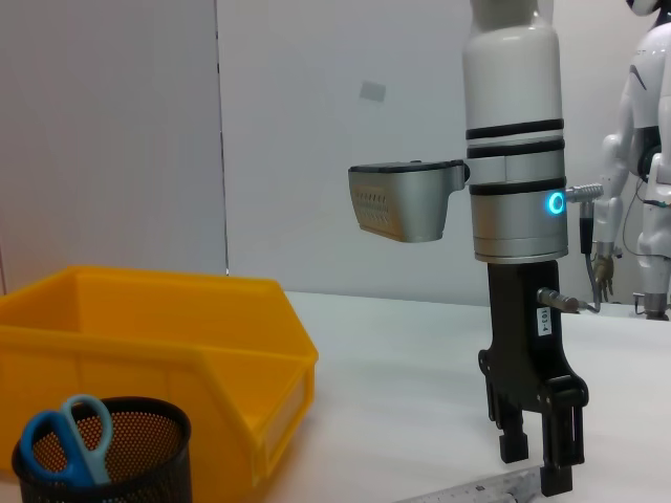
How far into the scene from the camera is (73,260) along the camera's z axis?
55.2cm

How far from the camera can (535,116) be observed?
364mm

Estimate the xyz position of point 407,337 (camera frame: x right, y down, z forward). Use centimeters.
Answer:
(8.8, 9.3, 70.9)

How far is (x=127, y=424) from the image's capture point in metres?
0.355

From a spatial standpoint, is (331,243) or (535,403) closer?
(535,403)

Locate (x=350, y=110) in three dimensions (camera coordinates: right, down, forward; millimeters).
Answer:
(28, -177, 788)

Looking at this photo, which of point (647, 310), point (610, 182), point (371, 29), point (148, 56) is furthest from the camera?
point (610, 182)

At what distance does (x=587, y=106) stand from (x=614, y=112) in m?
0.097

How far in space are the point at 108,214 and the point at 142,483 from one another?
14.23 inches

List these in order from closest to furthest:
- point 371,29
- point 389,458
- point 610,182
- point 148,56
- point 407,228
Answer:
point 407,228 < point 389,458 < point 148,56 < point 371,29 < point 610,182

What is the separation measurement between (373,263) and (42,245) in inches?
17.06

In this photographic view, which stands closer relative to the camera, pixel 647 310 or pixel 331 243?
pixel 331 243

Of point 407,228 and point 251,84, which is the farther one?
point 251,84

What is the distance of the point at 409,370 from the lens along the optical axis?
0.629 metres

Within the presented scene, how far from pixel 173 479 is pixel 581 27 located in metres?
2.401

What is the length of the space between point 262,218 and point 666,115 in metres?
1.333

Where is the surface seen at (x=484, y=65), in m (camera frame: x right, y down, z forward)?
(0.090, -0.108, 0.368)

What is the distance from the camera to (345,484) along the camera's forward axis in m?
0.451

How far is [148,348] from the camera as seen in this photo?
38.9cm

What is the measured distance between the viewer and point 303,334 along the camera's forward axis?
1.672 ft

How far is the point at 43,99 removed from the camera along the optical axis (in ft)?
1.645

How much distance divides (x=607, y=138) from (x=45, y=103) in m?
2.053

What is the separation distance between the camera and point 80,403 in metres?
0.346
